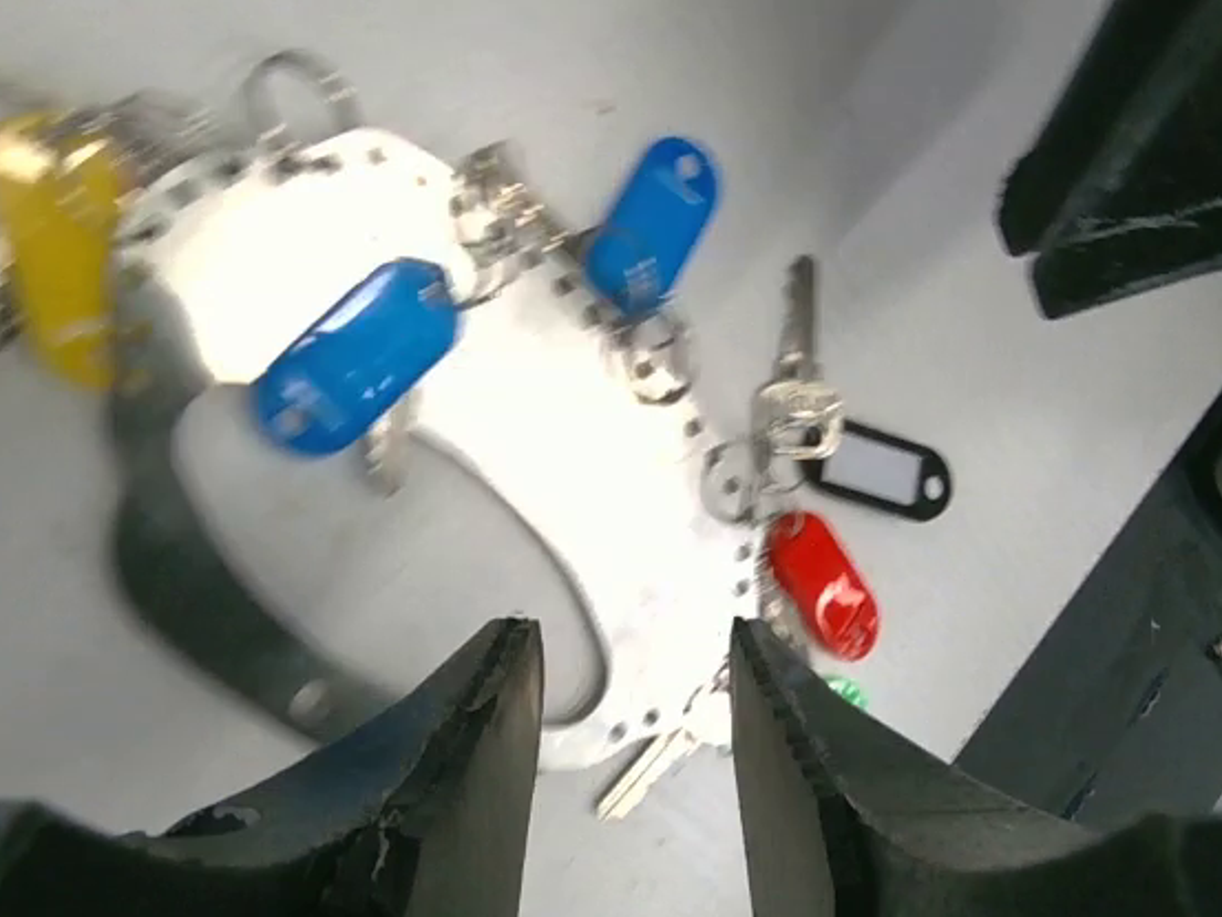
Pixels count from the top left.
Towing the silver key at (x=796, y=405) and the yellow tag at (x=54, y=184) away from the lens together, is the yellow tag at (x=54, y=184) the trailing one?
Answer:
Yes
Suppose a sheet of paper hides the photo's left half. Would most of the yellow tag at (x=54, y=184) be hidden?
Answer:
Yes
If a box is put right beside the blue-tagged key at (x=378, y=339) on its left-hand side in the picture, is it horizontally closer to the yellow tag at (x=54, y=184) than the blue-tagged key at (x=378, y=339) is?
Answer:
Yes
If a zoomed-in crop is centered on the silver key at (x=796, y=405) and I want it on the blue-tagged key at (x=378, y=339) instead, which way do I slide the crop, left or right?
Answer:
Left
